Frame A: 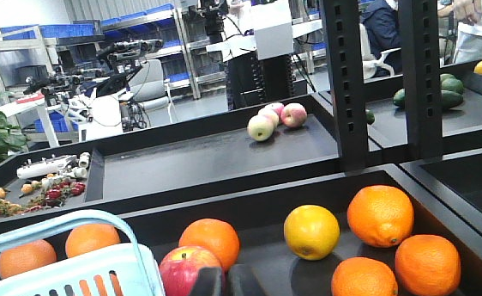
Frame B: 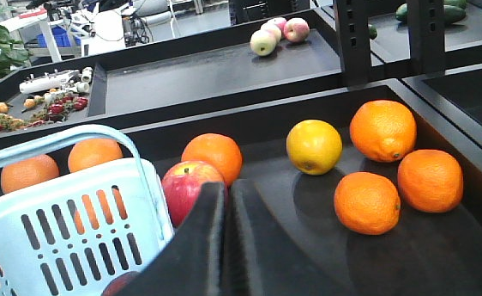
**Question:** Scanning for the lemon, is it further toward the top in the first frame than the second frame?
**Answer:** No

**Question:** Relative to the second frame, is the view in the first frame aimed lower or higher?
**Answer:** Higher

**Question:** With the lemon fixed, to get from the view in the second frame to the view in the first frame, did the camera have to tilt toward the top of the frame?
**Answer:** Yes

